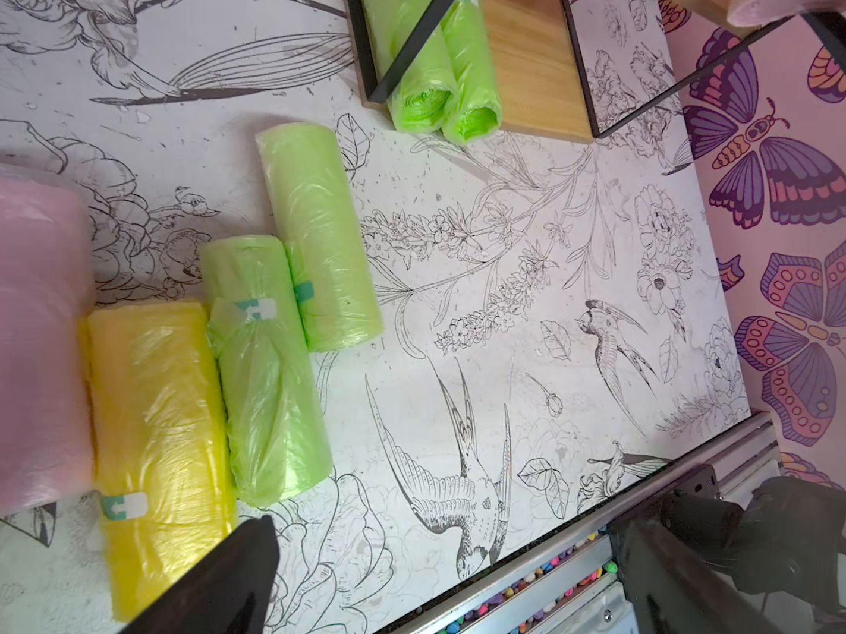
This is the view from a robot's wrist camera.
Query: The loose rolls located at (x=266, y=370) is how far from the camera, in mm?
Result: The loose rolls located at (x=266, y=370) lies at roughly 210 mm from the camera.
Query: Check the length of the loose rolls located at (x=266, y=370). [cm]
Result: A ruler laid along the loose rolls located at (x=266, y=370) would read about 13.1 cm.
